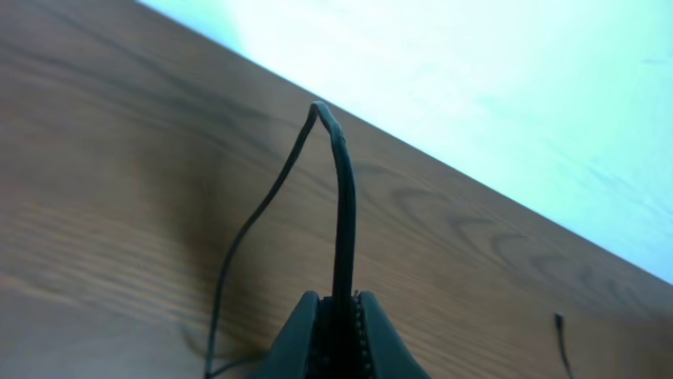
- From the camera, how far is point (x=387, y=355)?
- 6.0 cm
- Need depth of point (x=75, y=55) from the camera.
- 38.1 cm
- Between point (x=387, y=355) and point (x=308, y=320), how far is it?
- 2.0 cm
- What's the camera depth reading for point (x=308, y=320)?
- 7.4 cm
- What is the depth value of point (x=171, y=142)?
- 39.6 cm
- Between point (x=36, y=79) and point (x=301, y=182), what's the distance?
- 30.5 cm
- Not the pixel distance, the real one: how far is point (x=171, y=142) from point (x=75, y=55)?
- 14.2 cm
